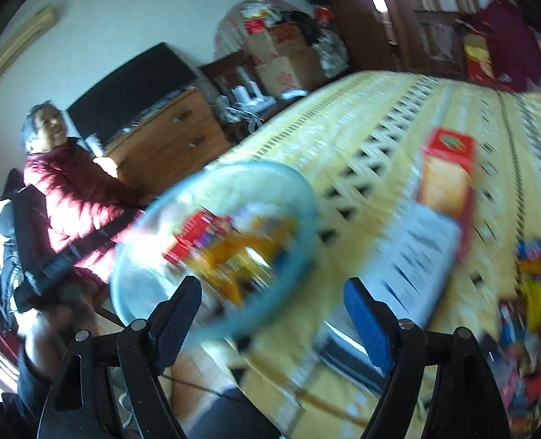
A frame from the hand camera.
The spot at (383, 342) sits 6.4 cm from the camera.
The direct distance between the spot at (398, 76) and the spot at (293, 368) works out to 127.1 cm.
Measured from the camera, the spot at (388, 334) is 6.4 cm away.
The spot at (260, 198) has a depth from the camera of 51.8 cm.
